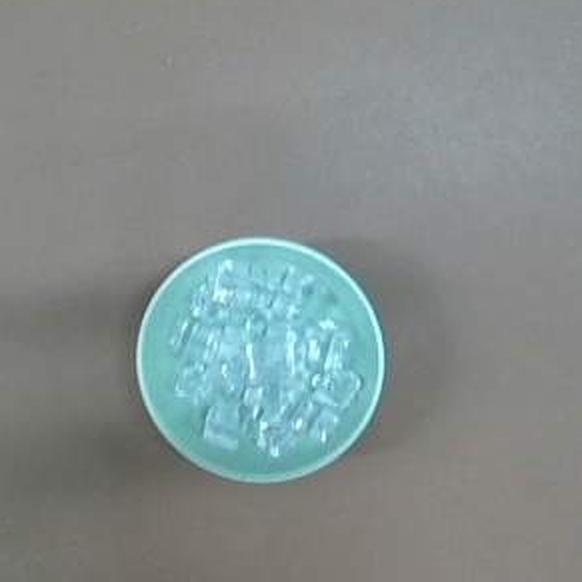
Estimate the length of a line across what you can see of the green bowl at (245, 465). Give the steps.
True span ≈ 13.5 cm
Edge pixels: (137, 360), (383, 360)
Span in the image = 383 - 137 = 246 px
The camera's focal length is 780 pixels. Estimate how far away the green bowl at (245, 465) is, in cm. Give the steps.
Depth = focal length · true span / span in the image = 780 · 13.5 / 246 = 42.8 cm
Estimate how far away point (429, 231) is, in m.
0.460
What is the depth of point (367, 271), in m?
0.464
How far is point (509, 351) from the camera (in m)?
0.471
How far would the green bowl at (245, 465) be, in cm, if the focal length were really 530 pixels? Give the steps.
Depth = focal length · true span / span in the image = 530 · 13.5 / 246 = 29.1 cm
